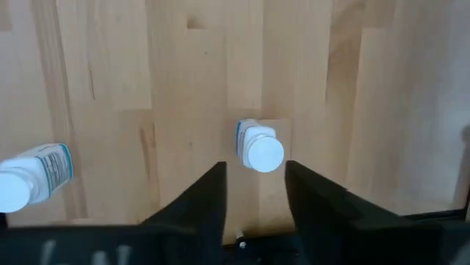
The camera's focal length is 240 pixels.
Would you mind estimating how wide the cap at <265, 149> is in centimeters? Answer in a sentence.
Answer: Side to side, the width of the cap at <265, 149> is about 3.8 centimeters.
Find the real distance, not the image one, between the cap at <265, 149> and the white bottle at <37, 172>. (Unit: centimeters) Answer in a sentence.
Answer: The distance separating the cap at <265, 149> and the white bottle at <37, 172> is roughly 23.2 centimeters.
